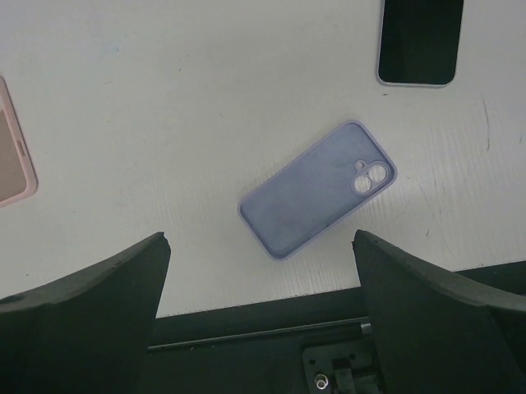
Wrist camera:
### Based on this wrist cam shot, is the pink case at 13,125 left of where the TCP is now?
Yes.

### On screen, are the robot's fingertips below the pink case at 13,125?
Yes.

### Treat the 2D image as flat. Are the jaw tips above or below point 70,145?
Below.

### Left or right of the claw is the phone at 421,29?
Right.

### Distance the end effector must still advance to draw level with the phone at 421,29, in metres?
Around 0.235 m.

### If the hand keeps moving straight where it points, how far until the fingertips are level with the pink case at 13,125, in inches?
Around 8.8 in.

